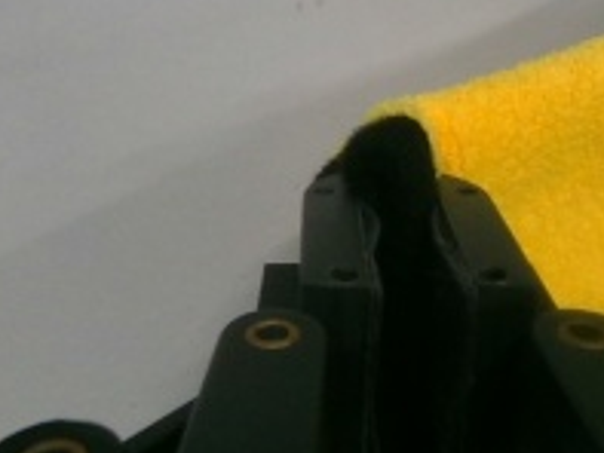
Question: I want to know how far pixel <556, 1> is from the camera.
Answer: 183 millimeters

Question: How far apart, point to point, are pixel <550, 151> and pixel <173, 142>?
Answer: 77 millimeters

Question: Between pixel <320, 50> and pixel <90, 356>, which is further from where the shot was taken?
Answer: Pixel <320, 50>

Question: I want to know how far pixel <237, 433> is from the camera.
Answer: 59 millimeters

